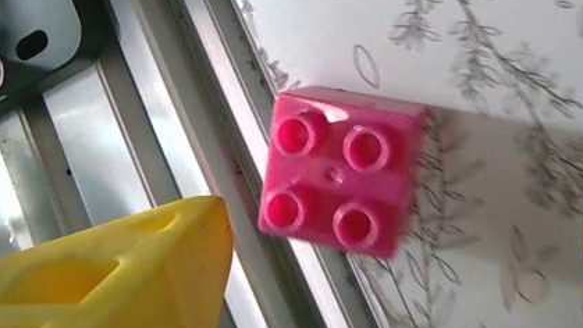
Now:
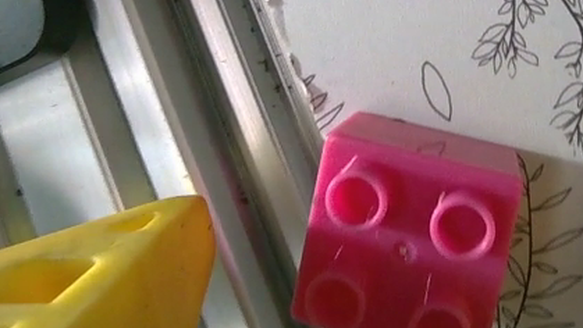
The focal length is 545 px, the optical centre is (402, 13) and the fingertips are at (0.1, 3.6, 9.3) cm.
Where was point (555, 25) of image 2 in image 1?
[448, 10]
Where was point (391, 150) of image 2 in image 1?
[321, 102]
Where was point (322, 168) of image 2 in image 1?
[273, 118]
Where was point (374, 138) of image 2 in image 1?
[312, 95]
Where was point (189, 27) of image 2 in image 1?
[191, 37]
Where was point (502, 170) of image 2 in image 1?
[403, 112]
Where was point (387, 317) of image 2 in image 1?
[320, 220]
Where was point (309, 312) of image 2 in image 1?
[267, 221]
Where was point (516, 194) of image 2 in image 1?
[407, 127]
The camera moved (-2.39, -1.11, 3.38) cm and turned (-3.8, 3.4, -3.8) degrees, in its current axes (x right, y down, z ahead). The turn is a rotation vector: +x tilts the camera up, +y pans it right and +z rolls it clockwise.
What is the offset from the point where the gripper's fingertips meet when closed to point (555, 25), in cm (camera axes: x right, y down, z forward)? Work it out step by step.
Match in image 1: (448, 10)
Lens distortion: small
Without the rotation = (448, 10) rotated by (3.8, -3.4, 3.8) degrees = (417, -24)
Disparity in x = 417 - 555 = -138 px
Pixels from centre = 417 - 402 = 15 px
Depth = (focal length * move right - pixels from centre * move ahead) / disparity = (545 * (-2.39) - 15 * 3.38) / (-138) = (-1302.55 - 50.7) / (-138) = -1353.25 / (-138) = 9.8 cm
Right of the camera = (x - centre x) * depth / focal length = (555 - 402) * 9.8 / 545 = 2.8 cm
Down from the camera = (y - centre y) * depth / focal length = (25 - 13) * 9.8 / 545 = 0.2 cm
Offset = (right, down, depth) - fingertips = (2.8, 0.2, 9.8) - (0.1, 3.6, 9.3) = (2.7, -3.4, 0.5) cm
Would the fingertips close on that exact spot? no
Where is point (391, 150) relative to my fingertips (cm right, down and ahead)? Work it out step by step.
Match in image 1: (321, 102)
Lens distortion: small
Without the rotation = (321, 102) rotated by (3.8, -3.4, 3.8) degrees = (284, 59)
Disparity in x = 284 - 391 = -107 px
Pixels from centre = 284 - 402 = -118 px
Depth = (focal length * move right - pixels from centre * move ahead) / disparity = (545 * (-2.39) - (-118) * 3.38) / (-107) = (-1302.55 - (-398.84)) / (-107) = -903.71 / (-107) = 8.4 cm
Right of the camera = (x - centre x) * depth / focal length = (391 - 402) * 8.4 / 545 = -0.2 cm
Down from the camera = (y - centre y) * depth / focal length = (150 - 13) * 8.4 / 545 = 2.1 cm
Offset = (right, down, depth) - fingertips = (-0.2, 2.1, 8.4) - (0.1, 3.6, 9.3) = (-0.3, -1.5, -0.9) cm
Would the fingertips close on that exact spot? maybe
